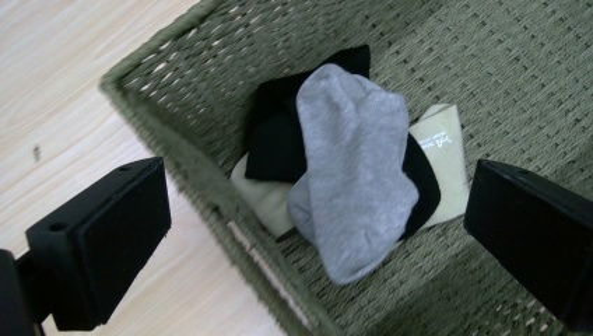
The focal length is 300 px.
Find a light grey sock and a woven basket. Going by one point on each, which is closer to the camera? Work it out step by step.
Light grey sock: pixel (353, 198), depth ≈ 16.6 cm
Woven basket: pixel (491, 56), depth ≈ 25.9 cm
Depths: 16.6 < 25.9
Answer: light grey sock
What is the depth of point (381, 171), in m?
0.176
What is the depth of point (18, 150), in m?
0.271
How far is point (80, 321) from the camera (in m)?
0.060
